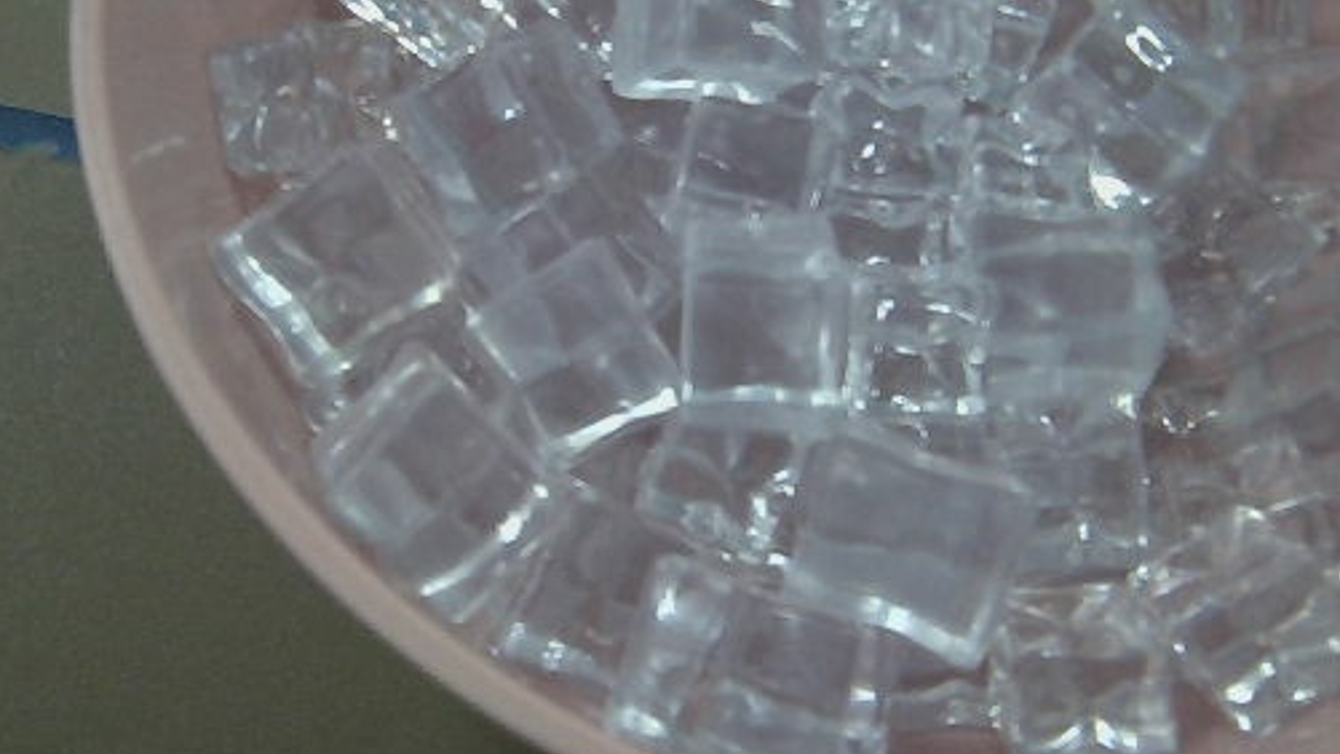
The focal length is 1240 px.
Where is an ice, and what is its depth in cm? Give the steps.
Pixel: (1084, 680)
Edge pixels: (994, 689), (1173, 675)
Size in pixels = √((1173 − 994)² + (689 − 675)²) = 180 px
Real size ≈ 2.2 cm
Distance from the camera = focal length × real size / size in pixels = 1240 × 2.2 / 180 = 15.2 cm
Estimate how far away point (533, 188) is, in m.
0.170
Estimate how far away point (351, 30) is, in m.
0.170
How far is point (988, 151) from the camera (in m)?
0.184
